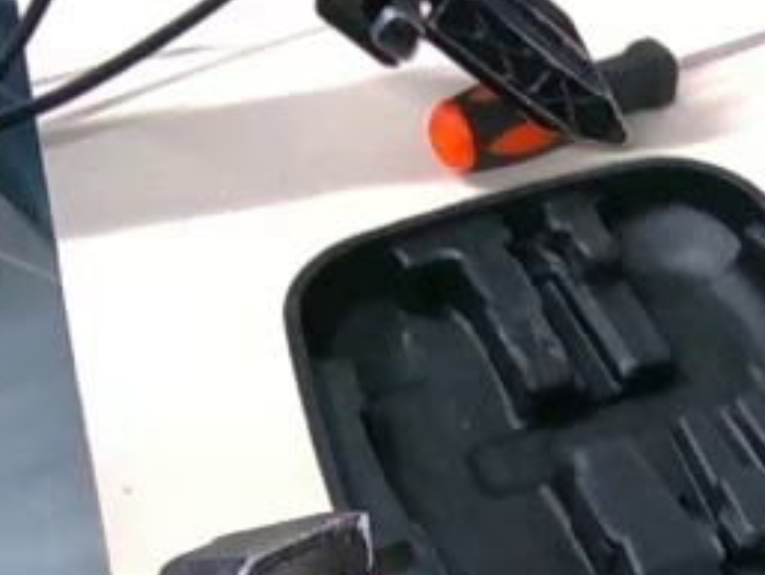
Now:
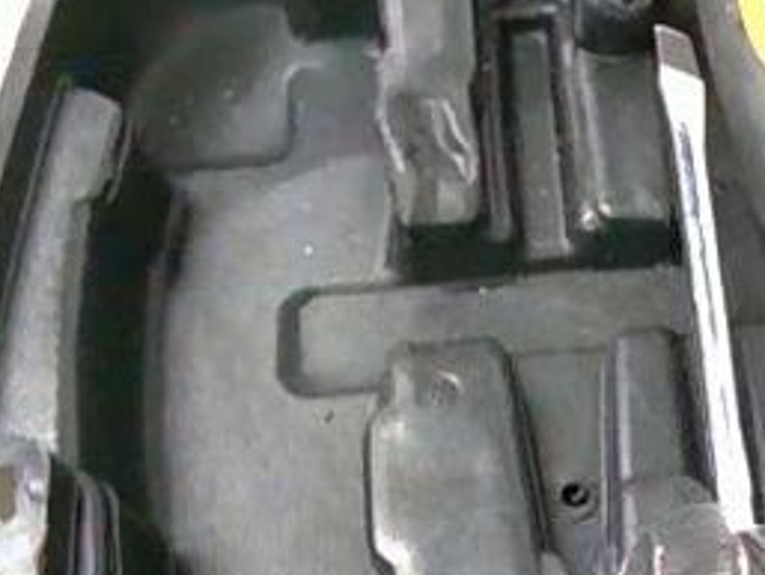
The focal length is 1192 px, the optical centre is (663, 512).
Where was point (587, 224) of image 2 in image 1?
[626, 372]
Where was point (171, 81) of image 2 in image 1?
[351, 350]
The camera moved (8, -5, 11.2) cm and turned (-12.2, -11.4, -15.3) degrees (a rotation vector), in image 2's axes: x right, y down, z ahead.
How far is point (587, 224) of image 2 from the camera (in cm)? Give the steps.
Same point in image 1: (626, 372)
Lens distortion: small
Without the rotation = (626, 372) rotated by (12.2, 11.4, 15.3) degrees = (944, 129)
Parallax in x = 944 - 587 = 357 px
Pixels from centre = 944 - 663 = 281 px
Depth = (focal length × move right - pixels from centre × move ahead) / parallax = (1192 × 8 - 281 × 11.2) / 357 = (9536 - 3147.2) / 357 = 6388.8 / 357 = 17.9 cm
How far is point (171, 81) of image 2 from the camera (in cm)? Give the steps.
Same point in image 1: (351, 350)
Lens distortion: small
Without the rotation = (351, 350) rotated by (12.2, 11.4, 15.3) degrees = (672, 41)
Parallax in x = 672 - 171 = 501 px
Pixels from centre = 672 - 663 = 9 px
Depth = (focal length × move right - pixels from centre × move ahead) / parallax = (1192 × 8 - 9 × 11.2) / 501 = (9536 - 100.8) / 501 = 9435.2 / 501 = 18.8 cm
